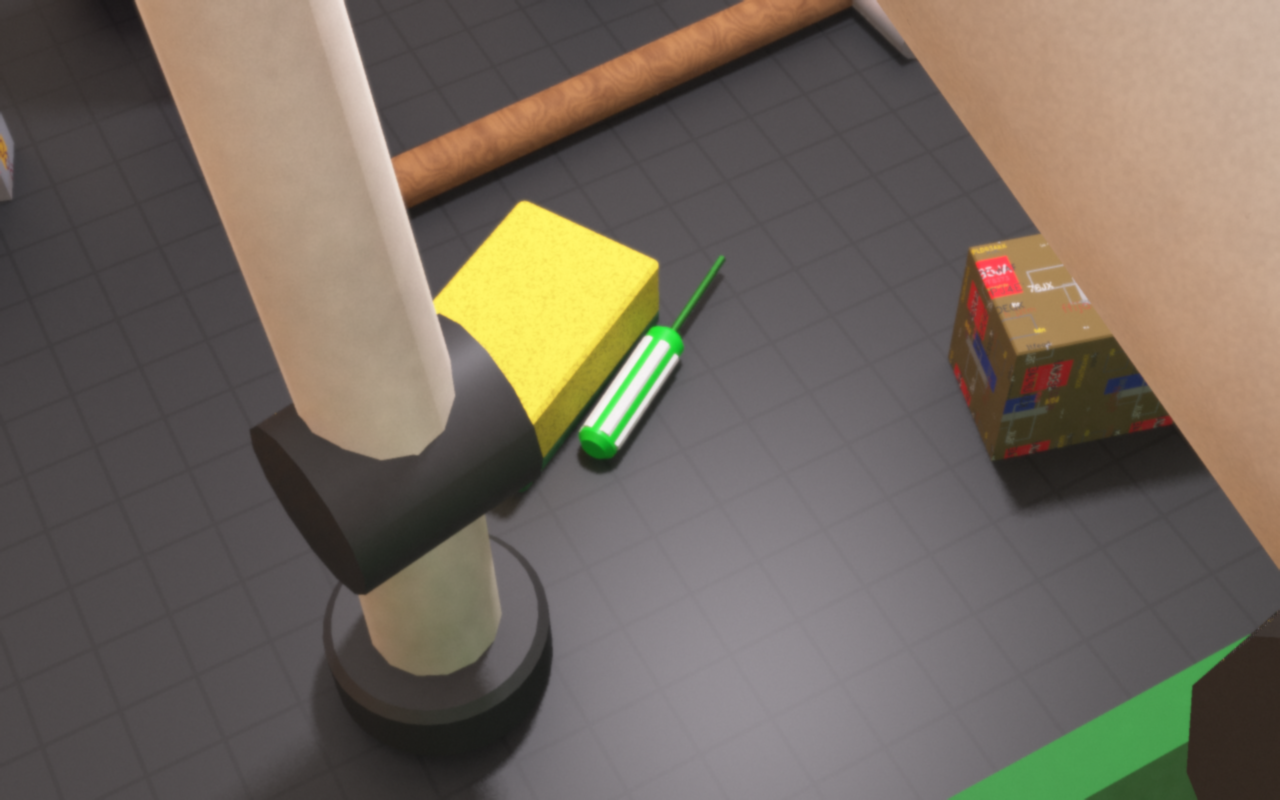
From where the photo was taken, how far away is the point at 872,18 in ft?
3.034

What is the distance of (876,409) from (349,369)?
31.7cm

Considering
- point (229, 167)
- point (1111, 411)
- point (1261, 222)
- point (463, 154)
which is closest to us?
point (1261, 222)

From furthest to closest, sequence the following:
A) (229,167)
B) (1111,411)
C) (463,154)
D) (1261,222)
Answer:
(463,154), (1111,411), (229,167), (1261,222)

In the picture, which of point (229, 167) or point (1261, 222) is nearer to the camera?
point (1261, 222)

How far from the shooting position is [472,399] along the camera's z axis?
0.586m

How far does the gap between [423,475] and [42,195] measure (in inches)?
15.58

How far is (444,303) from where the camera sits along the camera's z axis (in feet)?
2.576

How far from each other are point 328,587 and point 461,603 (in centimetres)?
11.7

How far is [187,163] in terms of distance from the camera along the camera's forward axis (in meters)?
0.893

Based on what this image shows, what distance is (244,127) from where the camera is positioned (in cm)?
48.0

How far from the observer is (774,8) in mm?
915

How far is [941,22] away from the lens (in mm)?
178

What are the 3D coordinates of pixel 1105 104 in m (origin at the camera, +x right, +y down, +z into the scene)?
(0.043, -0.027, 0.168)

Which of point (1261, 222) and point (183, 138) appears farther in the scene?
point (183, 138)

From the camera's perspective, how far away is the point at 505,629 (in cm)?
69.6

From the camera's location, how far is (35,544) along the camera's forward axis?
764mm

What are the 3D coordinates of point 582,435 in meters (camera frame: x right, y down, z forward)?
(-0.025, 0.015, 0.774)

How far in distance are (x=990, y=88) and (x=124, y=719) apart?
609mm

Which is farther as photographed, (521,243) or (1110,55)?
(521,243)

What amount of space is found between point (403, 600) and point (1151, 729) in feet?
0.842

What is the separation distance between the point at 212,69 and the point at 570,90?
0.426m

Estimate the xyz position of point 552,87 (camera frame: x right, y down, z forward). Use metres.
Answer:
(-0.043, -0.153, 0.885)
